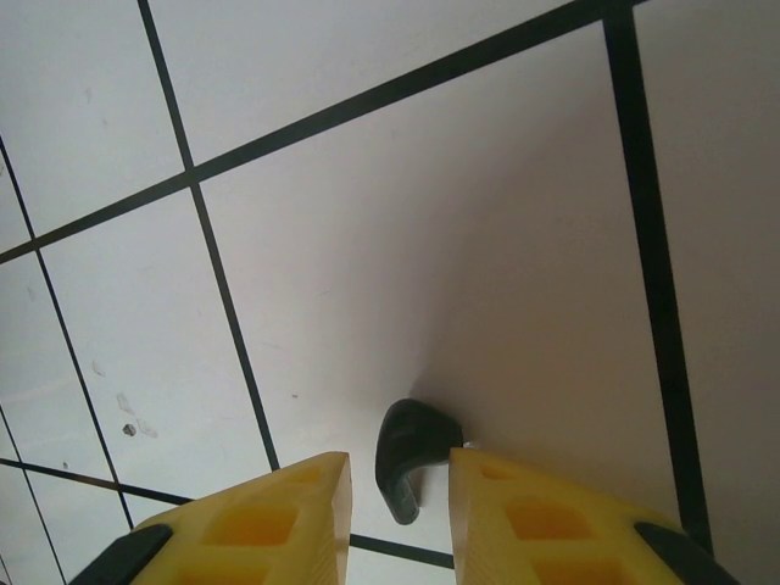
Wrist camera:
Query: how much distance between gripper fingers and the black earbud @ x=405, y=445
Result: About 0.6 centimetres.
